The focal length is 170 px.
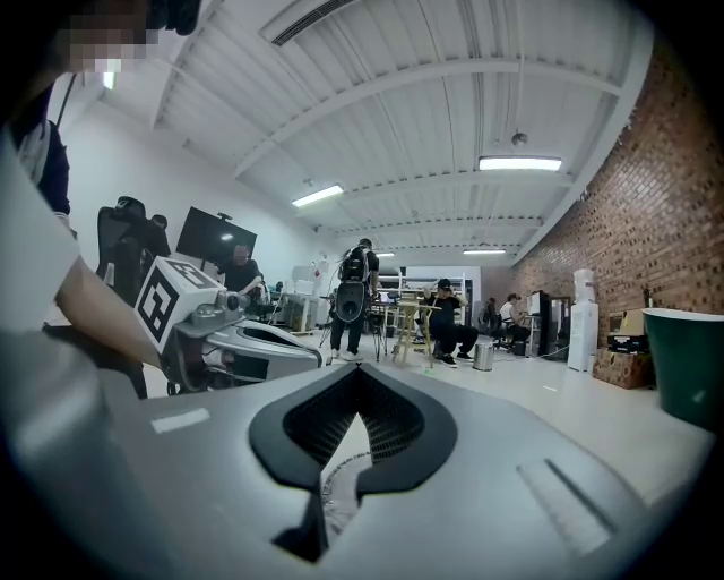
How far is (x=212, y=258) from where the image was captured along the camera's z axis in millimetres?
2204

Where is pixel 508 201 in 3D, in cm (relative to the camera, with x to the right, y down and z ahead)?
(291.2, -164.3, 255.1)

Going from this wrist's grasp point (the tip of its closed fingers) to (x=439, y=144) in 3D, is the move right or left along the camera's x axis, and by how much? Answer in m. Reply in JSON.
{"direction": "right", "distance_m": 1.123}

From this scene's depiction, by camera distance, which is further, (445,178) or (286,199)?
(286,199)

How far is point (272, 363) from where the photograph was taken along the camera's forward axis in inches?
5.17

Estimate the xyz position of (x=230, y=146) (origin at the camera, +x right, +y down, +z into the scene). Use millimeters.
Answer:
(-2199, -2317, 1974)

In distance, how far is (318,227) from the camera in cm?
483.1

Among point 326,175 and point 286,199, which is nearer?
point 326,175

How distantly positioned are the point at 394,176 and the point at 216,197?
129.06 inches

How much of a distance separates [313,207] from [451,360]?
157.93 inches

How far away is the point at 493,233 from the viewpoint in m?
3.802

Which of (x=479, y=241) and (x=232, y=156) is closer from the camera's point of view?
(x=232, y=156)

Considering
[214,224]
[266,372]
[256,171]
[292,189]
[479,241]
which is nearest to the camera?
[266,372]

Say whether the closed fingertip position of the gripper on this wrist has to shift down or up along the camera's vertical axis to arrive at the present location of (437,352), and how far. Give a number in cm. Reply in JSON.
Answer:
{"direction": "down", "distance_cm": 91.6}

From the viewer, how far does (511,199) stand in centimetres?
249.2

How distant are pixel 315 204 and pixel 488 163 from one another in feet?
11.239

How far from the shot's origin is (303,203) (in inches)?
122.50

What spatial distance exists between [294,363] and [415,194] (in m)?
3.665

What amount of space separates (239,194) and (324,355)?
343.8 centimetres

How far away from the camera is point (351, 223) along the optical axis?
15.121ft

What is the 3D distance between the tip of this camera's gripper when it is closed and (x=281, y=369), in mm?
73

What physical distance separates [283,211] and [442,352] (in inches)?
173.03

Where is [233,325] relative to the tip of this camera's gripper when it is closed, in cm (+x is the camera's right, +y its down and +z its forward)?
(-13.5, -0.7, 5.5)

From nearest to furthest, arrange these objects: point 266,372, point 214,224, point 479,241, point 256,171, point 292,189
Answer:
point 266,372 < point 214,224 < point 256,171 < point 292,189 < point 479,241

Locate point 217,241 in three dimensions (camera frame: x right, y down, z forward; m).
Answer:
(-2.327, -0.690, 2.263)

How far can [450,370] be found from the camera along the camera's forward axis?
5.621 ft

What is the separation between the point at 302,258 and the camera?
4.409 m
